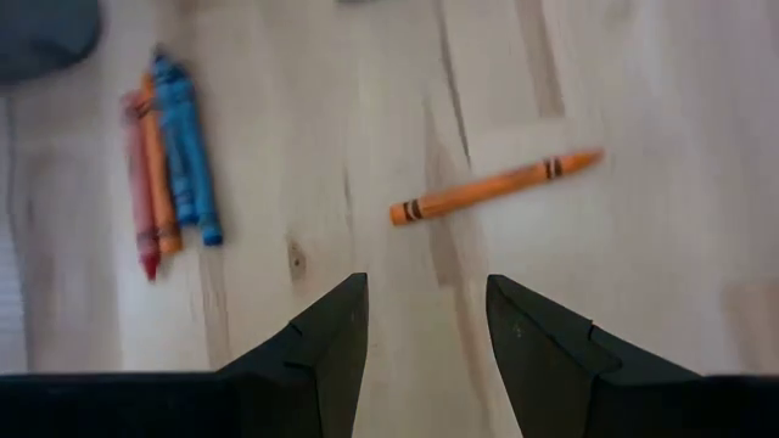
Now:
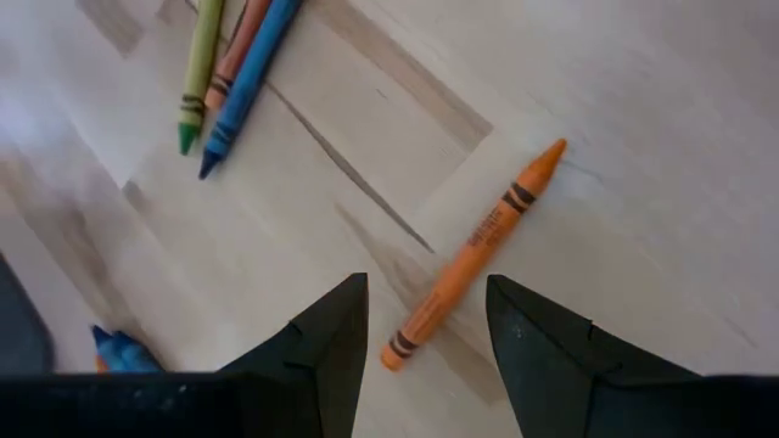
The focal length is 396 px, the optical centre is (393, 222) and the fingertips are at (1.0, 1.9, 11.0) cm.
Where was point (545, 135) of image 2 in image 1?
[592, 139]
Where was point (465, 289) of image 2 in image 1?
[481, 201]
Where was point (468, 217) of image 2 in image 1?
[511, 158]
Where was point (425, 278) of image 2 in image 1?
[453, 180]
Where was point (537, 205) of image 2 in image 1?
[561, 180]
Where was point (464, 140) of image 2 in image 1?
[541, 107]
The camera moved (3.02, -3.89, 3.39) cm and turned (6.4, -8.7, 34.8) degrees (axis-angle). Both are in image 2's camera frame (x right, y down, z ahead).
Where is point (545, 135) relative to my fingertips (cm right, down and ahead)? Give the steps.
In image 1: (592, 139)
Lens distortion: small
With the camera's turn undone = (592, 139) rotated by (-6.4, 8.7, -34.8) degrees = (585, 57)
Shift in y = 57 - 135 = -78 px
Pixels from centre = 57 - 222 = -165 px
Depth = (focal length × move down - pixels from centre × move ahead) / shift = (396 × (-3.89) - (-165) × 3.39) / (-78) = (-1540.44 - (-559.35)) / (-78) = -981.09 / (-78) = 12.6 cm
Right of the camera = (x - centre x) × depth / focal length = (545 - 393) × 12.6 / 396 = 4.8 cm
Down from the camera = (y - centre y) × depth / focal length = (135 - 222) × 12.6 / 396 = -2.8 cm
Offset = (right, down, depth) - fingertips = (4.8, -2.8, 12.6) - (1.0, 1.9, 11.0) = (3.8, -4.7, 1.6) cm
If I closed now, would that point be between the fingertips? no
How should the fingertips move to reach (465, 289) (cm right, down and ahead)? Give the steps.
In image 1: (481, 201)
Lens distortion: small
With the camera's turn undone = (481, 201) rotated by (-6.4, 8.7, -34.8) degrees = (526, 176)
Shift in y = 176 - 289 = -113 px
Pixels from centre = 176 - 222 = -46 px
Depth = (focal length × move down - pixels from centre × move ahead) / shift = (396 × (-3.89) - (-46) × 3.39) / (-113) = (-1540.44 - (-155.94)) / (-113) = -1384.5 / (-113) = 12.3 cm
Right of the camera = (x - centre x) × depth / focal length = (465 - 393) × 12.3 / 396 = 2.2 cm
Down from the camera = (y - centre y) × depth / focal length = (289 - 222) × 12.3 / 396 = 2.1 cm
Offset = (right, down, depth) - fingertips = (2.2, 2.1, 12.3) - (1.0, 1.9, 11.0) = (1.2, 0.2, 1.3) cm
If I closed now, would that point be between the fingertips? maybe
